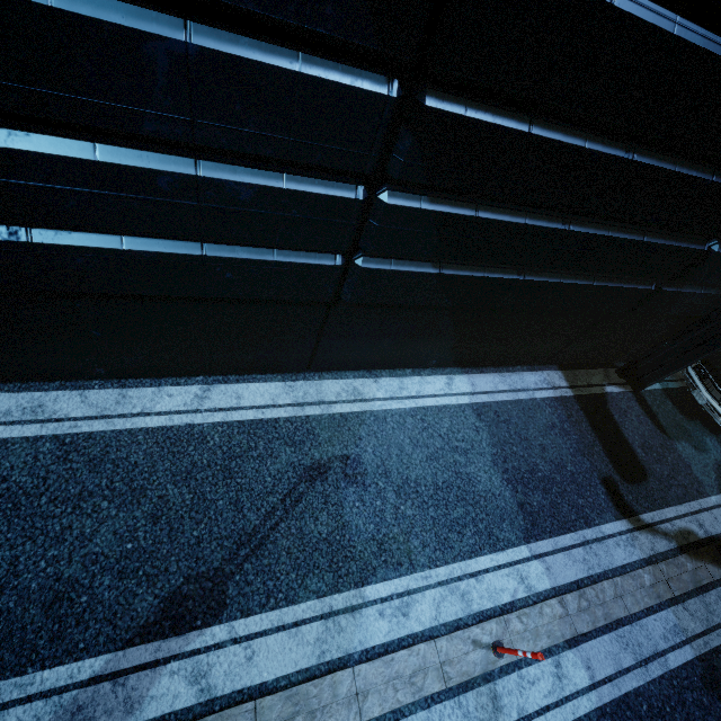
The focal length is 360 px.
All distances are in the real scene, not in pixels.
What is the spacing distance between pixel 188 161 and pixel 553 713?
829cm

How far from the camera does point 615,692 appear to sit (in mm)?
5562

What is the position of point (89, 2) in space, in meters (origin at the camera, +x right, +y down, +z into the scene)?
(-1.67, -2.21, 2.22)

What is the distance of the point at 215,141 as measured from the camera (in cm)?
299

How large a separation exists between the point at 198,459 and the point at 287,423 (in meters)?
1.51

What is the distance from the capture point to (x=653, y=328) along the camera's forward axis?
28.3 ft

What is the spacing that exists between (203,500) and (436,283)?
4.67 metres

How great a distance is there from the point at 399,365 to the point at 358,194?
14.2ft

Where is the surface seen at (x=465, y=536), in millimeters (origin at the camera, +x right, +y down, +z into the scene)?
(1810, 3030, 6195)

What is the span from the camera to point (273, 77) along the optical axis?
2.70m

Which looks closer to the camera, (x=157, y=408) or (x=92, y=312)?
(x=92, y=312)

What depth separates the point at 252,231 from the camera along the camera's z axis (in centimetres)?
380

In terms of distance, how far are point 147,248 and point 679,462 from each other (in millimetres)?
11701

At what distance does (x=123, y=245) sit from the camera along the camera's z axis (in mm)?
3648

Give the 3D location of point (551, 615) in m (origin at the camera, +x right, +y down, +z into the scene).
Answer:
(3.12, 4.16, 5.88)

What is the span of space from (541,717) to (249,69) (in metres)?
8.31

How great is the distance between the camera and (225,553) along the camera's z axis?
16.6ft

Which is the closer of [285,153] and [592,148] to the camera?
[285,153]

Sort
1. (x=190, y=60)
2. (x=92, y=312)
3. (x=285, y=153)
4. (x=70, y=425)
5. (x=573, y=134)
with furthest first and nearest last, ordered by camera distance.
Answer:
(x=70, y=425)
(x=92, y=312)
(x=573, y=134)
(x=285, y=153)
(x=190, y=60)

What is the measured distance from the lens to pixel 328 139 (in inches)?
124

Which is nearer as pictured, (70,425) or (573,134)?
(573,134)

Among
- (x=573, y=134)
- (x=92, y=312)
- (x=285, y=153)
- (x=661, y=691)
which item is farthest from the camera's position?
(x=661, y=691)

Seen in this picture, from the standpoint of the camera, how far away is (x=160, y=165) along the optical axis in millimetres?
3080
